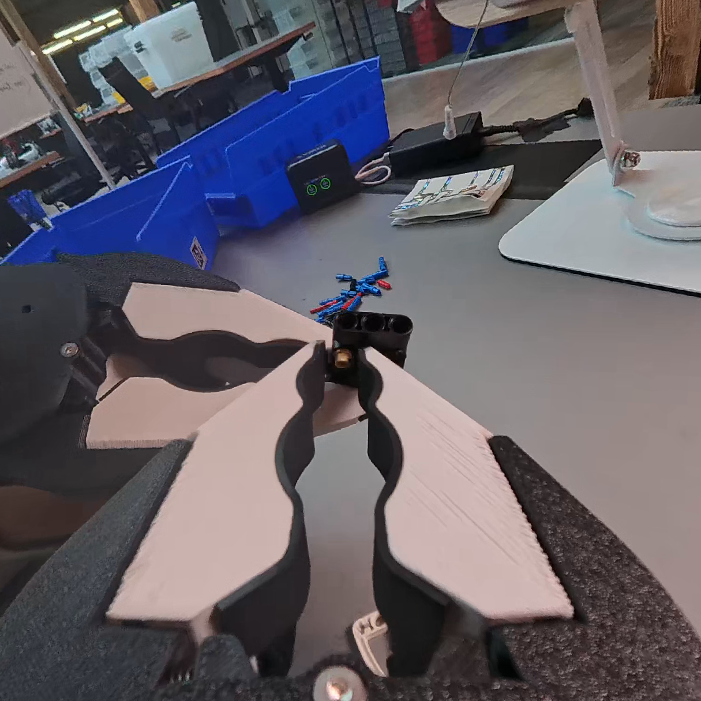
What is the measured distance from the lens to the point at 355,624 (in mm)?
182

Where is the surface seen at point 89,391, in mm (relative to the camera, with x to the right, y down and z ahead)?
(-91, 16, 160)

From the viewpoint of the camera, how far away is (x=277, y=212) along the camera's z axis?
0.63m

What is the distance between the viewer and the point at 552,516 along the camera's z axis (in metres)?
0.08

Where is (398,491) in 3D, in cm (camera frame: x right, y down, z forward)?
(0.8, 2.6, 8.1)

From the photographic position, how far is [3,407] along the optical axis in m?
0.15

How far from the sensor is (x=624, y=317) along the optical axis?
0.28m

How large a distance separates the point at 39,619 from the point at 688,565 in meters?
0.20

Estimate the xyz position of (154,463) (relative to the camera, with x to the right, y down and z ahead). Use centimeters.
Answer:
(-3.8, 2.2, 8.6)

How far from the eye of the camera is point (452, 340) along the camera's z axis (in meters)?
0.31

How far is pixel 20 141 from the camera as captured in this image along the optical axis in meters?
2.75

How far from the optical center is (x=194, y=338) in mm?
169

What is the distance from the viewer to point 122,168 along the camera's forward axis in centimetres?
434.0
